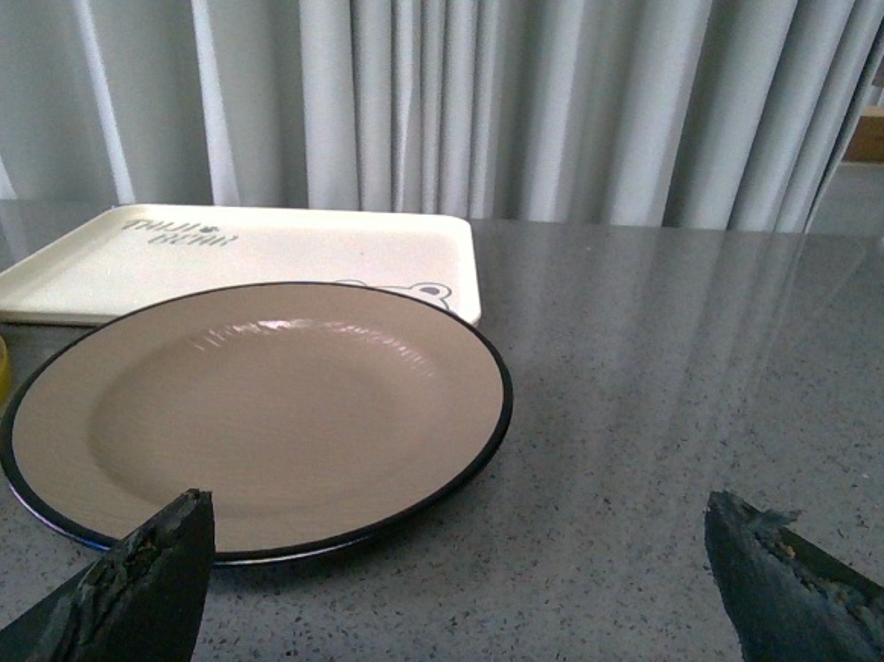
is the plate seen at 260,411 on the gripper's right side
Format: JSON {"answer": false}
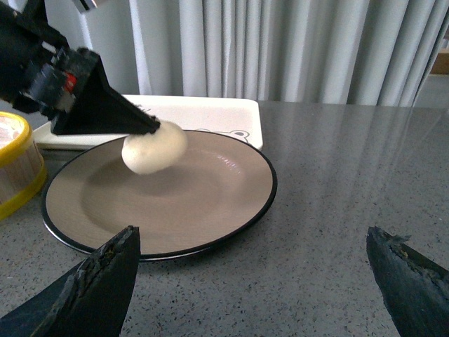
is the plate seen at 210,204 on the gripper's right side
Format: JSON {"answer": false}
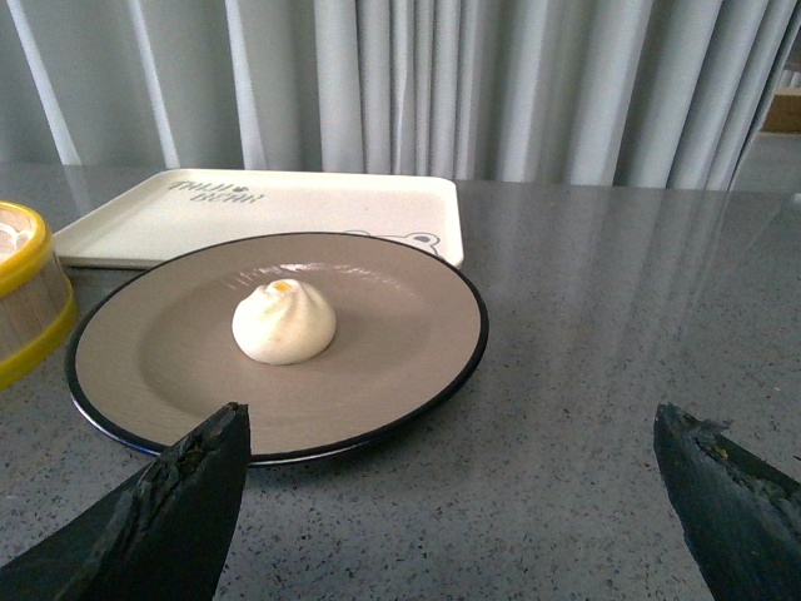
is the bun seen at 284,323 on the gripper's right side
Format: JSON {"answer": false}
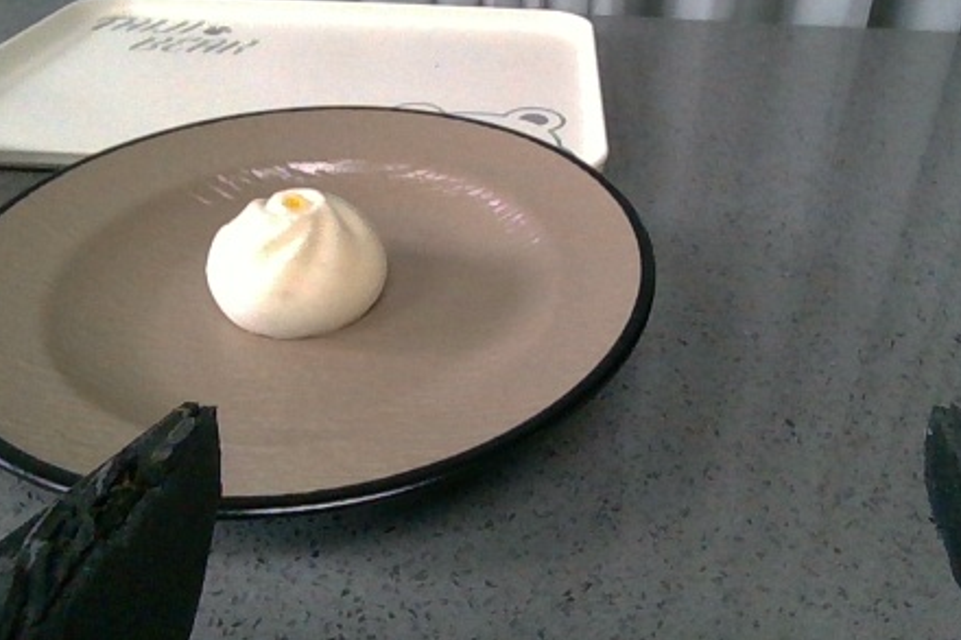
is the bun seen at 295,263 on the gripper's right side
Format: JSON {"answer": false}
